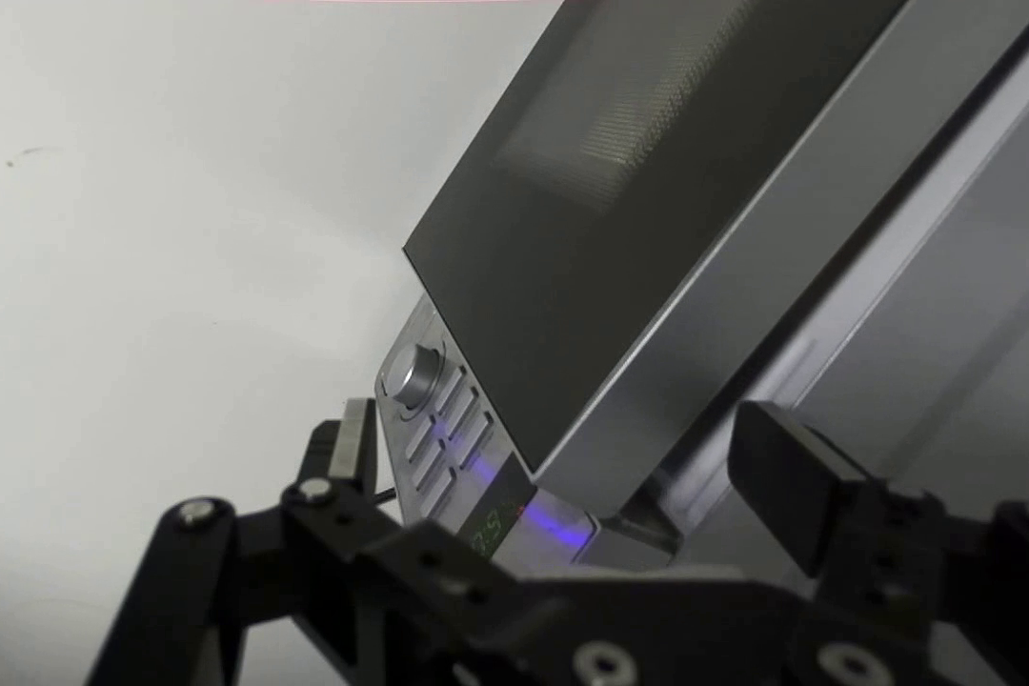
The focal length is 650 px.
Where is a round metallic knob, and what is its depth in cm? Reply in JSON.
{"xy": [413, 370], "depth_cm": 31.7}
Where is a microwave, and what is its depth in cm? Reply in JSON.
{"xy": [713, 136], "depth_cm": 17.4}
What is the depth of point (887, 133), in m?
0.144
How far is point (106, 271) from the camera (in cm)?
37.1
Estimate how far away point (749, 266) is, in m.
0.151
